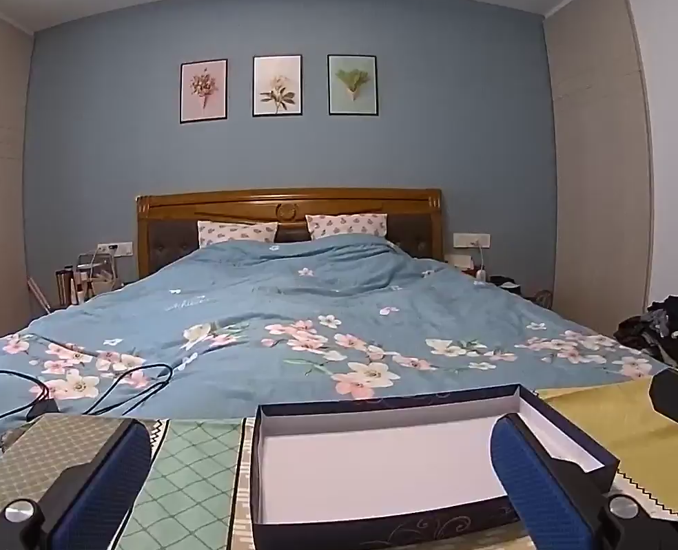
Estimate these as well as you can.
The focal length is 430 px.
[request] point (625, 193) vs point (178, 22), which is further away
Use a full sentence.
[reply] Given point (625, 193) and point (178, 22), the farther one from the lens is point (178, 22).
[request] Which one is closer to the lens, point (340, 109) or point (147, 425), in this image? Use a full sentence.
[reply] Comparing point (340, 109) with point (147, 425), the nearer to the camera is point (147, 425).
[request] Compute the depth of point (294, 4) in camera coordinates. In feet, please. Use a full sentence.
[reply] Seen from the camera, point (294, 4) lies at a depth of 7.6 ft.
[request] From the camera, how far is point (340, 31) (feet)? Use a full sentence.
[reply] The distance between the lens and point (340, 31) is 7.7 ft.
